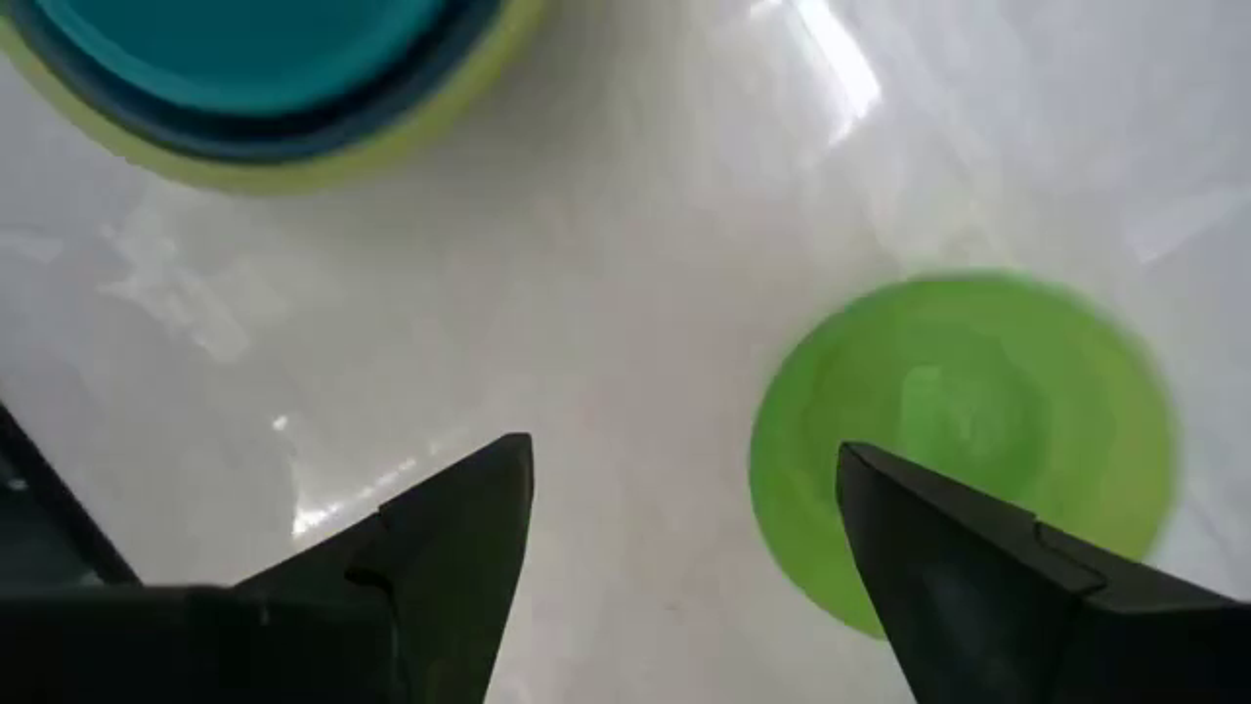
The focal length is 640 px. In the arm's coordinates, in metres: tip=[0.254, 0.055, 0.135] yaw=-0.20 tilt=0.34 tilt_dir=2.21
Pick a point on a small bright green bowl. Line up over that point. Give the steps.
Small bright green bowl: at (970, 440)
Where the gripper would land: (740, 365)
Error right in the picture ≈ 0.075 m
Error up in the picture ≈ -0.022 m
Picture right, in the arm's axes = (cos(yaw), sin(yaw)) = (cos(-0.20), sin(-0.20)) = (0.980, -0.199)
Picture up, in the arm's axes = (-sin(yaw), cos(yaw)) = (0.199, 0.980)
Move = error right · picture right + error up · picture up = 0.075 · (0.980, -0.199) + (-0.022) · (0.199, 0.980) = (0.069, -0.036) m
Goal = tip + move = (0.254, 0.055) + (0.069, -0.036) = (0.323, 0.019) m
Distance to move = √(0.069² + (-0.036)²) = 0.078 m
Lined up to begin with (within 0.02 m)? 0.078 ≥ 0.02, so no
